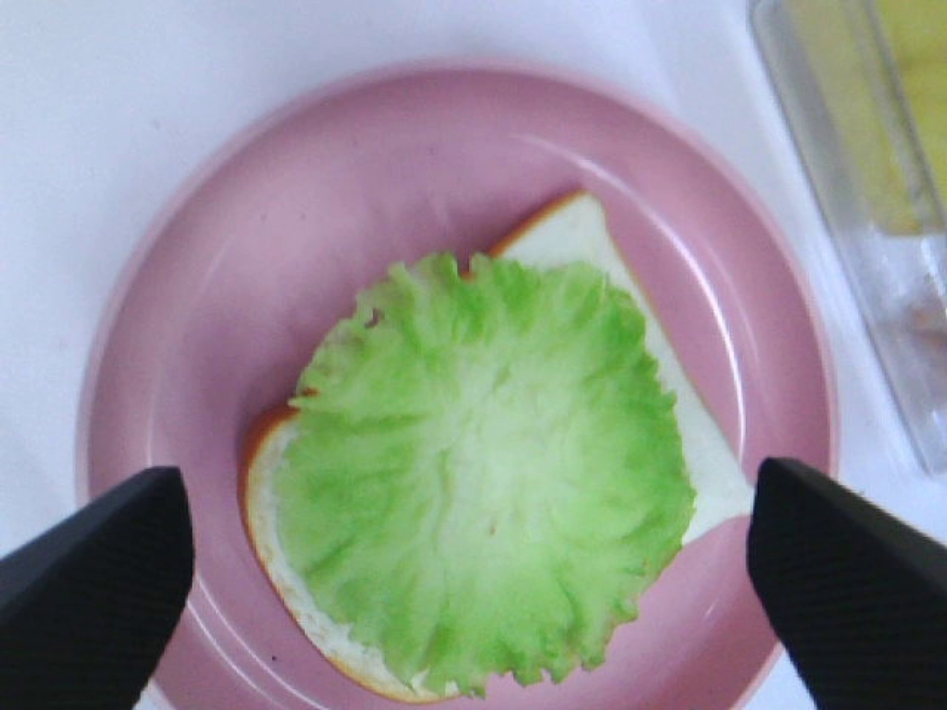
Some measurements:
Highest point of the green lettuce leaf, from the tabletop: 3.4 cm.
